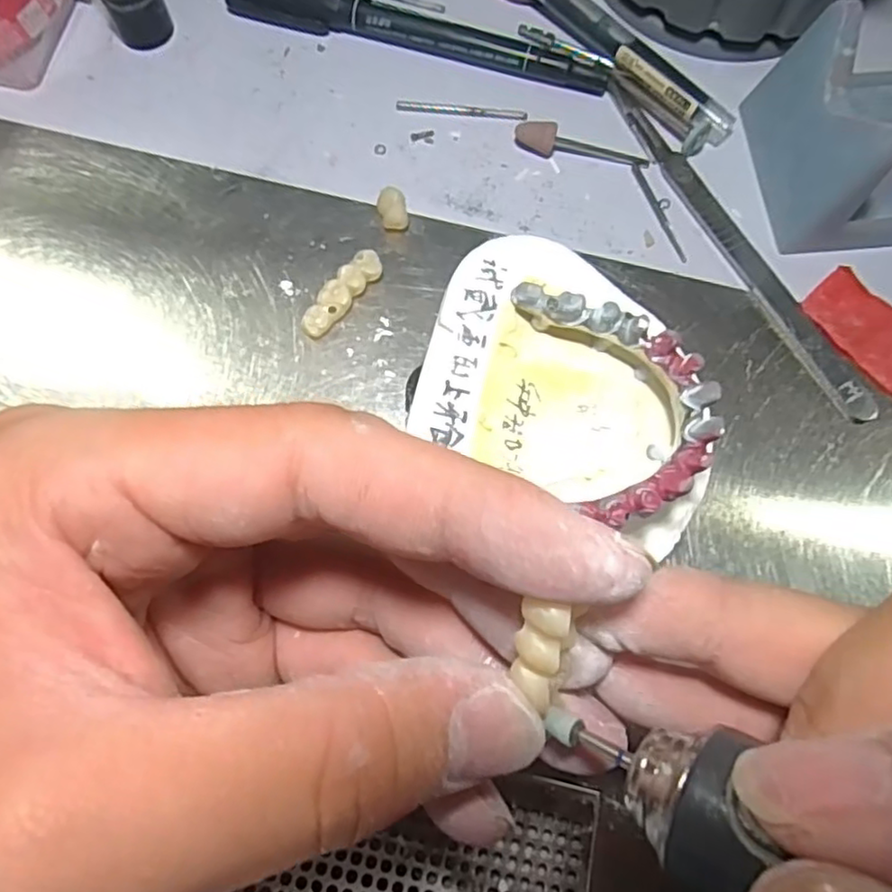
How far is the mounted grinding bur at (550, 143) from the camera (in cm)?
21.6
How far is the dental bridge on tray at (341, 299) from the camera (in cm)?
19.8
